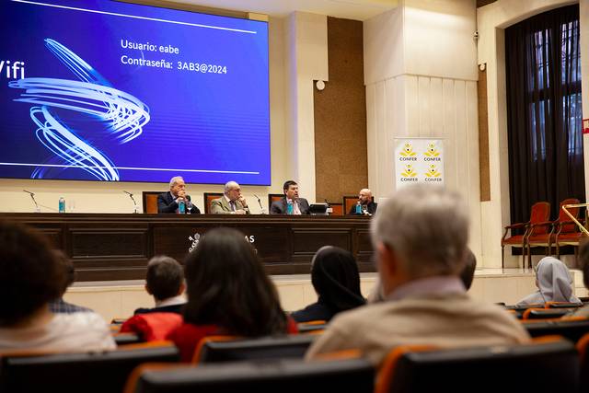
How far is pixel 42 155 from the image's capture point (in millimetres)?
9812

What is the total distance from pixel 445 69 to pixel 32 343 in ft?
35.7

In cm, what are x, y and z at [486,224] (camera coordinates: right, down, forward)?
(294, 42, 1206)

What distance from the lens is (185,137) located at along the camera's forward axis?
10.8 m

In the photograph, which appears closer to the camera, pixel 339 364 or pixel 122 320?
pixel 339 364

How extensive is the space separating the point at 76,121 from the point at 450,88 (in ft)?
18.3

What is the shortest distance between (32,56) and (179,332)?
861 cm

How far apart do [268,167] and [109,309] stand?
5.41 meters

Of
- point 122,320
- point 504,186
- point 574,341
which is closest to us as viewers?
point 574,341

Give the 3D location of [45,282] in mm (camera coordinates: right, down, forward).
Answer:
(-525, 181, 1660)

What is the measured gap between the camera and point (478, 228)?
12.2m

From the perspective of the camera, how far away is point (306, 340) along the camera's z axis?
64.1 inches

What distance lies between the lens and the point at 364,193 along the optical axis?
32.5 feet

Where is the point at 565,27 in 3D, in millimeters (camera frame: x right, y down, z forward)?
(3863, -2413, 11211)

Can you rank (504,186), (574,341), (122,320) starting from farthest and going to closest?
1. (504,186)
2. (122,320)
3. (574,341)

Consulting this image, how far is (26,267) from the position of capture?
164cm

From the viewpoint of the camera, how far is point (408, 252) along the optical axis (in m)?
1.44

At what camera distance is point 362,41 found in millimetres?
12453

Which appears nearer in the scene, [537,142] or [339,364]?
[339,364]

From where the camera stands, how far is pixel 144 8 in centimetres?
1063

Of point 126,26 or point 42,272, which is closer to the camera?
point 42,272

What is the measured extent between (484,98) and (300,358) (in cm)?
1110

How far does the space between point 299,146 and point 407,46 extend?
2168mm
